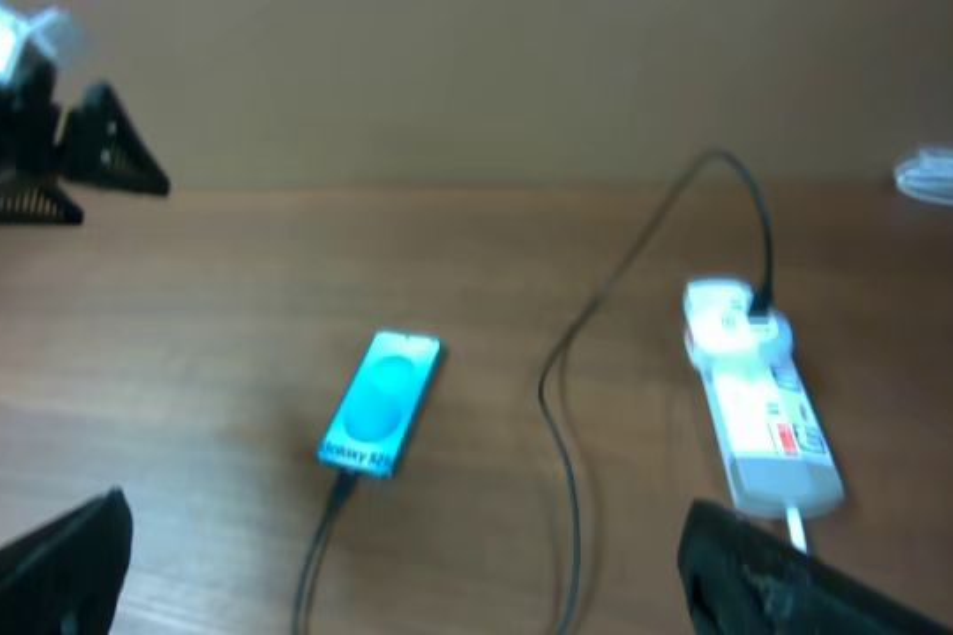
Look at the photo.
With respect to the gripper tips, the lateral displacement of the phone located at x=366, y=438 is 35 millimetres to the left.
Ignoring sideways offset, the phone located at x=366, y=438 is ahead of the fingertips along the approach axis by 318 millimetres.
